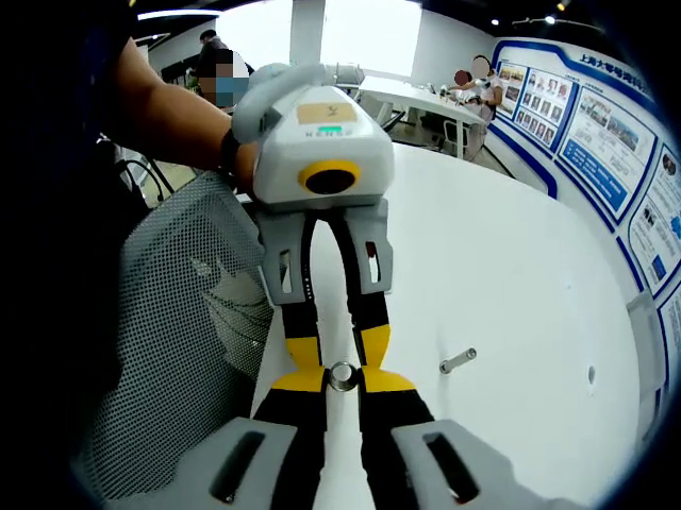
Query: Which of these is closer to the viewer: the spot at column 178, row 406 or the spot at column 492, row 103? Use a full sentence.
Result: Depth-wise, of the spot at column 178, row 406 and the spot at column 492, row 103, the nearer is the spot at column 178, row 406.
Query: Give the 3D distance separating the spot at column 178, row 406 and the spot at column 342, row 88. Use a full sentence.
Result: The segment joining the spot at column 178, row 406 and the spot at column 342, row 88 has a length of 436.6 cm.
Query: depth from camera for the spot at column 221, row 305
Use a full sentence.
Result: The distance from the camera to the spot at column 221, row 305 is 21.1 cm.
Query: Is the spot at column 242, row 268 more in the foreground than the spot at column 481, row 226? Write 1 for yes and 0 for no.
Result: 1
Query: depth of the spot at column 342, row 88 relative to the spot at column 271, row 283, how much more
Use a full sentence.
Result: Compared with the spot at column 271, row 283, the spot at column 342, row 88 is farther from the lens by 296.0 cm.
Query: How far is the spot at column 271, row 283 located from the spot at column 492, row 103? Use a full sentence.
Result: The spot at column 271, row 283 and the spot at column 492, row 103 are 255.9 cm apart.
